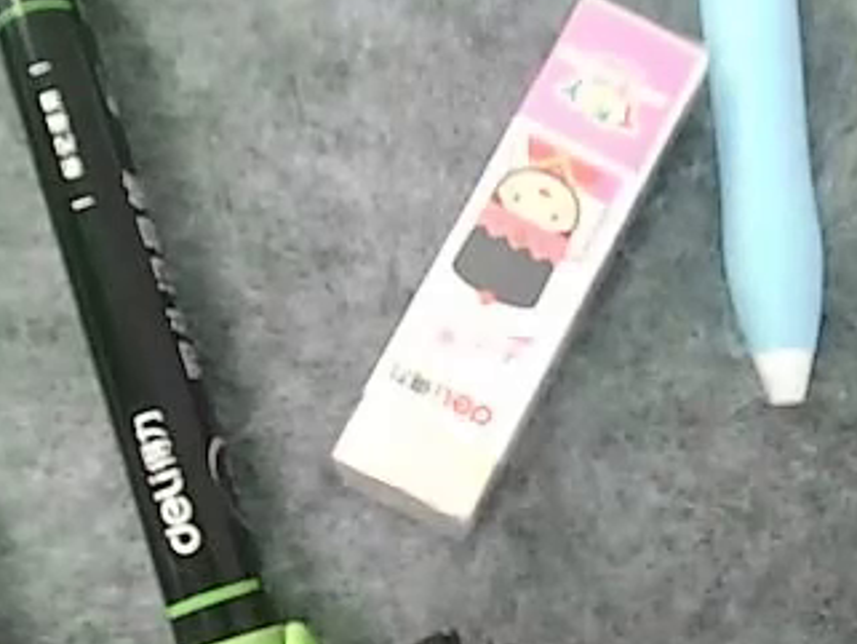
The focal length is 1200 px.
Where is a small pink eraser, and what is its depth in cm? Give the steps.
Pixel: (465, 367)
Opposite edges: (395, 501), (645, 20)
Size in the image = √((645 - 395)² + (501 - 20)²) = 542 px
Physical size ≈ 5.9 cm
Depth = focal length · physical size / size in the image = 1200 · 5.9 / 542 = 13.1 cm
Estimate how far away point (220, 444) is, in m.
0.129
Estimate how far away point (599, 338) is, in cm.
14.2
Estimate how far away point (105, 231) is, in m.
0.126
